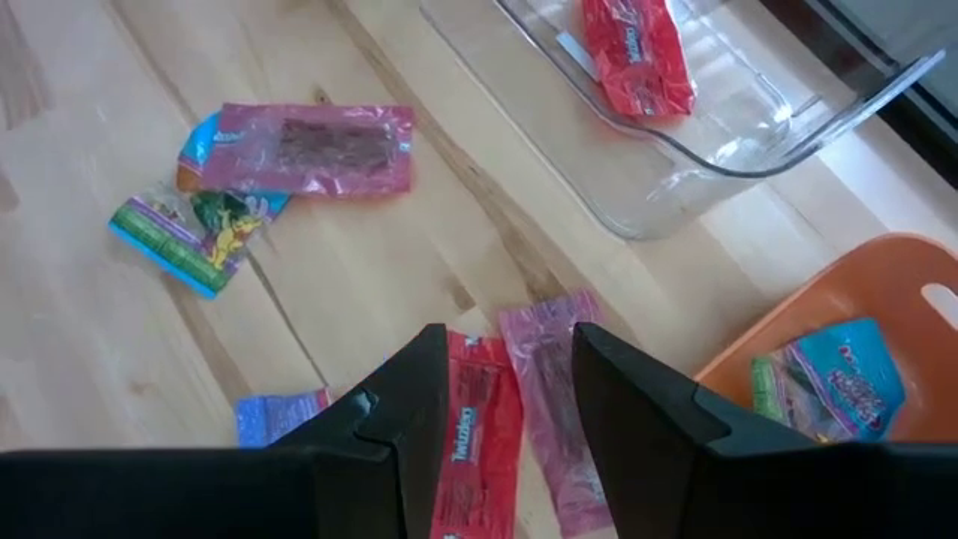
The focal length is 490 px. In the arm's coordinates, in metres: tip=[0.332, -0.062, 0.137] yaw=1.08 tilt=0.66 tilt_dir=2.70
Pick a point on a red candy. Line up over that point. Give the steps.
Red candy: pixel (476, 436)
Spot straight below the gripper: (508, 389)
Gap right in the image ≈ -0.016 m
Gap up in the image ≈ -0.022 m
Image right, in the arm's axes = (cos(yaw), sin(yaw)) = (cos(1.08), sin(1.08)) = (0.471, 0.882)
Image up, in the arm's axes = (-sin(yaw), cos(yaw)) = (-0.882, 0.471)
Move = gap right * image right + gap up * image up = -0.016 * (0.471, 0.882) + (-0.022) * (-0.882, 0.471) = (0.012, -0.024) m
New position = tip + move = (0.332, -0.062) + (0.012, -0.024) = (0.344, -0.086) m
Length of the move = sqrt(0.012^2 + (-0.024)^2) = 0.027 m
Lined up already (within 0.02 m)? 0.027 >= 0.02, so no
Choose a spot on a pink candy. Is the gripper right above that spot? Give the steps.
Pink candy: pixel (553, 396)
Spot straight below the gripper: (508, 389)
Gap right in the image ≈ 0.022 m
Gap up in the image ≈ -0.003 m
Image right, in the arm's axes = (cos(yaw), sin(yaw)) = (cos(1.08), sin(1.08)) = (0.471, 0.882)
Image up, in the arm's axes = (-sin(yaw), cos(yaw)) = (-0.882, 0.471)
Move = gap right * image right + gap up * image up = 0.022 * (0.471, 0.882) + (-0.003) * (-0.882, 0.471) = (0.013, 0.018) m
New position = tip + move = (0.332, -0.062) + (0.013, 0.018) = (0.345, -0.044) m
Length of the move = sqrt(0.013^2 + 0.018^2) = 0.022 m
Lined up (within 0.02 m)? 0.022 >= 0.02, so no
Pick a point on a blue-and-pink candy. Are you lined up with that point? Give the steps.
Blue-and-pink candy: pixel (838, 376)
Spot straight below the gripper: (508, 389)
Gap right in the image ≈ 0.164 m
Gap up in the image ≈ 0.006 m
Image right, in the arm's axes = (cos(yaw), sin(yaw)) = (cos(1.08), sin(1.08)) = (0.471, 0.882)
Image up, in the arm's axes = (-sin(yaw), cos(yaw)) = (-0.882, 0.471)
Move = gap right * image right + gap up * image up = 0.164 * (0.471, 0.882) + 0.006 * (-0.882, 0.471) = (0.072, 0.147) m
New position = tip + move = (0.332, -0.062) + (0.072, 0.147) = (0.404, 0.085) m
Length of the move = sqrt(0.072^2 + 0.147^2) = 0.164 m
Lined up (within 0.02 m)? 0.164 >= 0.02, so no
